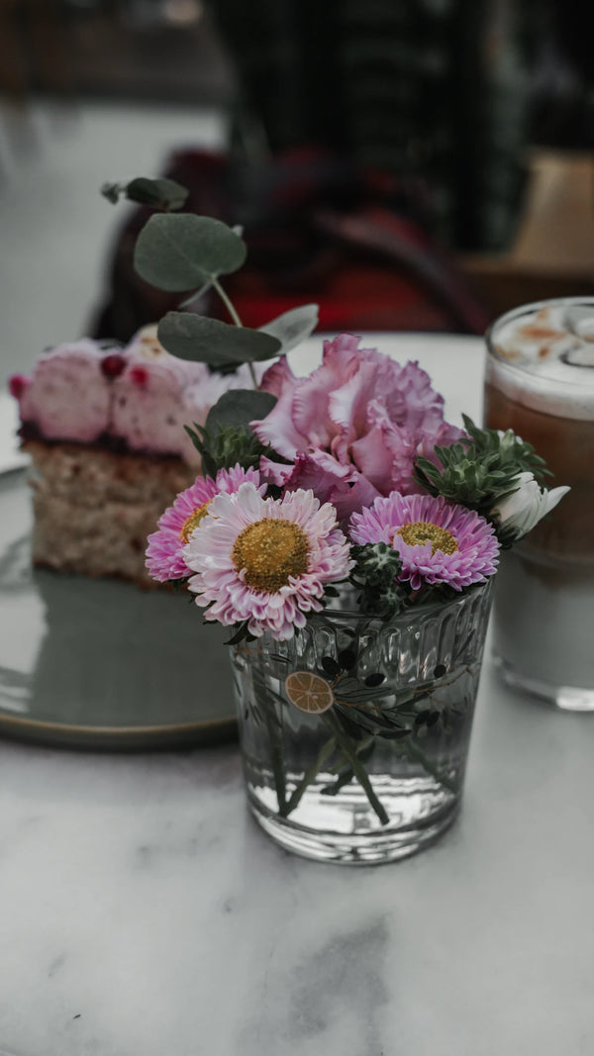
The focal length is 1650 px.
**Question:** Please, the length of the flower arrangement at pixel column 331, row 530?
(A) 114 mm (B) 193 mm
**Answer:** B

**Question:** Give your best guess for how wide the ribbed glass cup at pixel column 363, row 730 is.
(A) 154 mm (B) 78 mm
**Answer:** B

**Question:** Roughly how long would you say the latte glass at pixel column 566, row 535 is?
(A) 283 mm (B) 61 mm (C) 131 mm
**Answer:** C

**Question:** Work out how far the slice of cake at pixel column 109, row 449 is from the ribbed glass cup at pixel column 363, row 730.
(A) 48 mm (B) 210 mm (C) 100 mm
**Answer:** B

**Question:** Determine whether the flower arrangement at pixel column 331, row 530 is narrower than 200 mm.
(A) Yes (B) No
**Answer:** A

